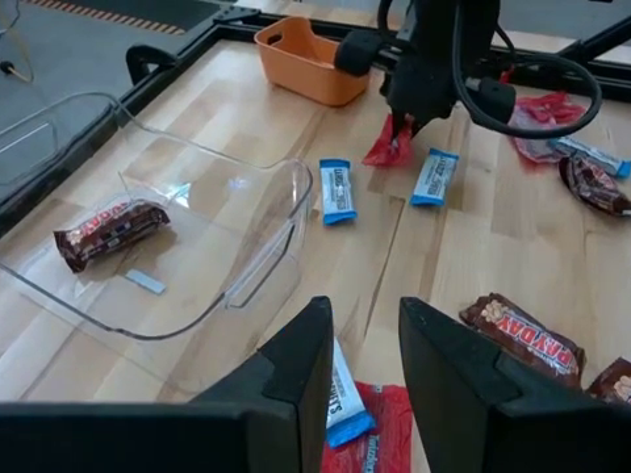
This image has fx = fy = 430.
In the end effector's frame, what displacement reaches the red wrapper at (379, 440)? I need it in cm. right by 2.3, then down by 16.7, then forward by 12.4
How far above or below the gripper's pointing line is the blue bar at (345, 407) in the wrist camera image? I need it in cm. down by 14.7
How much further along its pointing direction must the tool tip go to reach the level of the blue bar at (345, 407)? I need it in cm. 13.3
